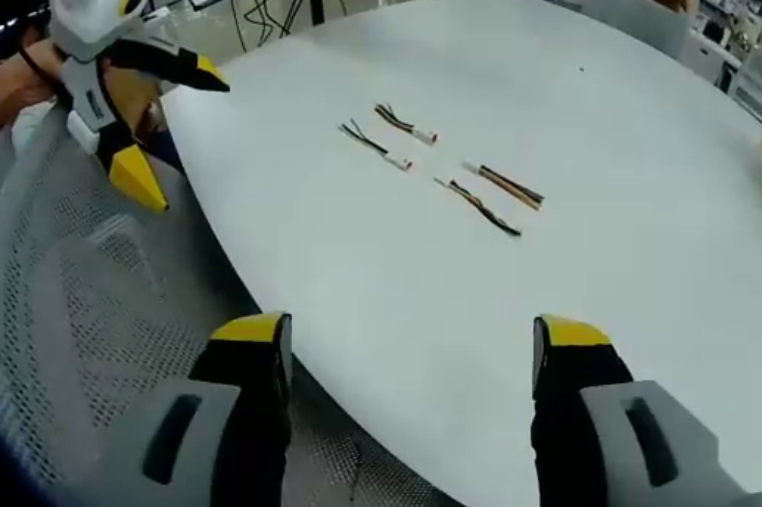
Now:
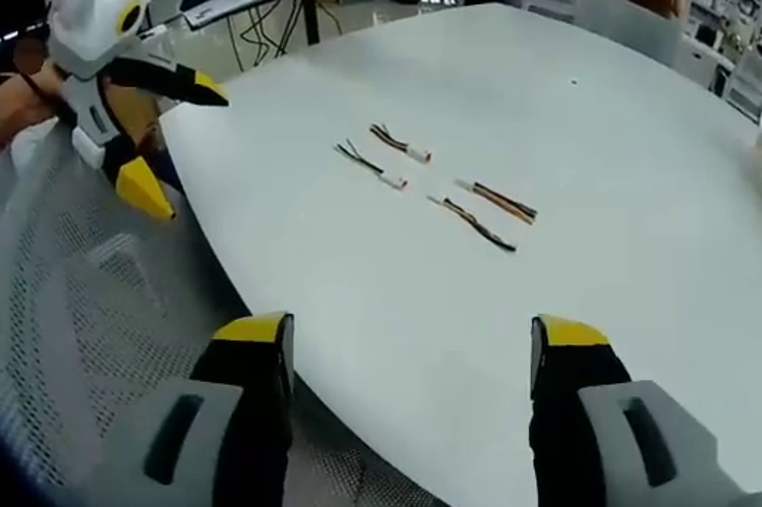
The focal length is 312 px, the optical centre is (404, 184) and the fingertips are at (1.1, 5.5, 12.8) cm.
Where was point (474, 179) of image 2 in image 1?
[481, 162]
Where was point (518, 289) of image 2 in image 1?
[522, 276]
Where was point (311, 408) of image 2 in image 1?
[311, 394]
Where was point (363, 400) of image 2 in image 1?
[363, 386]
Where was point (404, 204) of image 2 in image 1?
[409, 185]
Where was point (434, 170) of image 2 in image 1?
[440, 151]
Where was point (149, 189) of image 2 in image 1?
[143, 179]
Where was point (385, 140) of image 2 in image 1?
[390, 121]
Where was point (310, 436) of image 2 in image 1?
[309, 423]
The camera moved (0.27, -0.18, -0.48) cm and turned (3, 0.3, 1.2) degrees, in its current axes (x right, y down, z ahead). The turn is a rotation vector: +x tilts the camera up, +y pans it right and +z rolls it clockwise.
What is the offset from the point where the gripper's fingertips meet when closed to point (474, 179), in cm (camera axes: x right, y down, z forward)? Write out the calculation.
Match in image 1: (481, 162)
Lens distortion: small
Without the rotation = (481, 162) rotated by (-3, -0.3, -1.2) degrees = (479, 177)
Parallax in x = 479 - 474 = 5 px, too small to triangulate
Depth: about 30.7 cm
Right of the camera: about 7.1 cm
Down from the camera: about -0.5 cm
From the fingertips = (right, down, depth) - fingertips = (7.1, -0.5, 30.7) - (1.1, 5.5, 12.8) = (6.0, -6.0, 17.9) cm
If I closed now, would that point be between the fingertips? no
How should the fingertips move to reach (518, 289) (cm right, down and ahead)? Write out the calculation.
Match in image 1: (522, 276)
Lens distortion: small
Without the rotation = (522, 276) rotated by (-3, -0.3, -1.2) degrees = (524, 291)
Parallax in x = 524 - 518 = 6 px, too small to triangulate
Depth: about 21.7 cm
Right of the camera: about 8.7 cm
Down from the camera: about 8.0 cm
From the fingertips = (right, down, depth) - fingertips = (8.7, 8.0, 21.7) - (1.1, 5.5, 12.8) = (7.6, 2.5, 8.9) cm
If I closed now, would that point be between the fingertips? no
